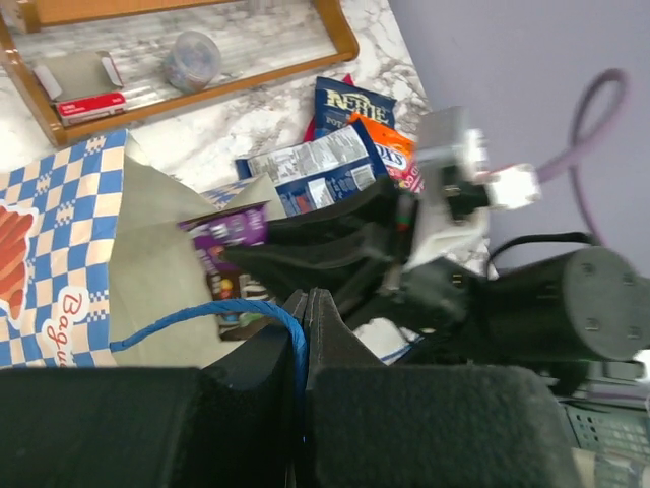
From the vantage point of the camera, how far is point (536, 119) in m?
0.721

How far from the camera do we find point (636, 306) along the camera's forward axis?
0.202m

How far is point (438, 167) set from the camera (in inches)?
7.18

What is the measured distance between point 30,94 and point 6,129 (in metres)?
0.052

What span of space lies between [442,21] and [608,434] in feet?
3.001

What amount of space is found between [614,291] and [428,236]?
9.8 centimetres

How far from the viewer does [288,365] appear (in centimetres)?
8.3

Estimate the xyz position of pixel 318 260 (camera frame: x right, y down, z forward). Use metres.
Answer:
(-0.006, 0.007, 0.237)

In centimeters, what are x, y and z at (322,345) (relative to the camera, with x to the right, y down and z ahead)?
(-0.1, 2.2, 9.0)

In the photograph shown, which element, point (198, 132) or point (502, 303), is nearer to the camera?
point (502, 303)

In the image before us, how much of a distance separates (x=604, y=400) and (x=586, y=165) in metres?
0.482

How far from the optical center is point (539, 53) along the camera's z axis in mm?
680

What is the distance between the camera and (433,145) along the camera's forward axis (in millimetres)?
183

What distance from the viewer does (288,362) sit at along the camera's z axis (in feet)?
0.276

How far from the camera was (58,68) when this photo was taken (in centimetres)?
43.8

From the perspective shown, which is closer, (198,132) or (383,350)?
(198,132)

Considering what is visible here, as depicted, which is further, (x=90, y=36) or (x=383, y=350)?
(x=383, y=350)
